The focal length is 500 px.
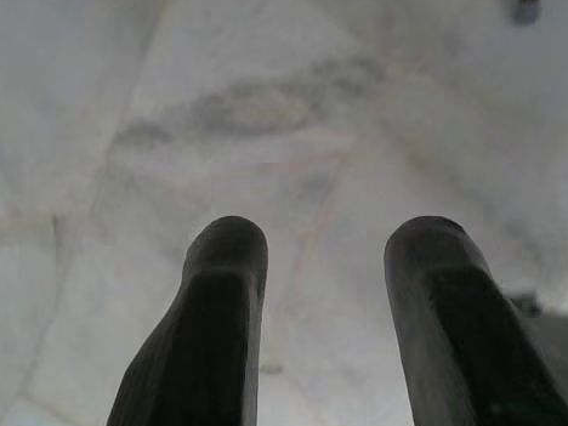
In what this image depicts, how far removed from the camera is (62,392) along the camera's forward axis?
697mm

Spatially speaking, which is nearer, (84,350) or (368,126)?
(368,126)

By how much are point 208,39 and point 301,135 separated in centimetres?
17.8

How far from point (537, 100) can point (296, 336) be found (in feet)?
1.330

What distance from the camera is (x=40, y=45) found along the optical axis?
736 mm

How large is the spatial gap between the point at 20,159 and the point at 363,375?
1.867 feet

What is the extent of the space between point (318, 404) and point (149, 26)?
547 millimetres

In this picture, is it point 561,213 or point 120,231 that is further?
point 120,231

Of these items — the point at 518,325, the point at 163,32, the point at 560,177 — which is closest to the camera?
the point at 518,325

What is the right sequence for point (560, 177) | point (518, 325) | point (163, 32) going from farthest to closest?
point (163, 32), point (560, 177), point (518, 325)

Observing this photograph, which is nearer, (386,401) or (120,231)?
(386,401)

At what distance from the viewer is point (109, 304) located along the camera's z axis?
0.677 m

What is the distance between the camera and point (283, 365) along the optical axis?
2.063ft

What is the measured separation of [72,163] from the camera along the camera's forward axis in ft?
2.265

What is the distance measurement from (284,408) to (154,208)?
1.029 ft

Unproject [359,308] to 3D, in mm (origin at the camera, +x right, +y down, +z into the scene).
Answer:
(94, 120, 608)

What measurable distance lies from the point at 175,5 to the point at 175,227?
11.62 inches

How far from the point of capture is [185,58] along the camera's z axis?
65.0cm

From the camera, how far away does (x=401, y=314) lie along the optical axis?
8.6 centimetres

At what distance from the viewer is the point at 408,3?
0.589m

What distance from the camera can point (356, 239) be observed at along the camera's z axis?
607mm

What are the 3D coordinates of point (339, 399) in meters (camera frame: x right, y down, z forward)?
(0.070, 0.237, 0.615)

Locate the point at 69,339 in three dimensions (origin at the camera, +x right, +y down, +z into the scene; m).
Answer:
(-0.303, 0.179, 0.693)
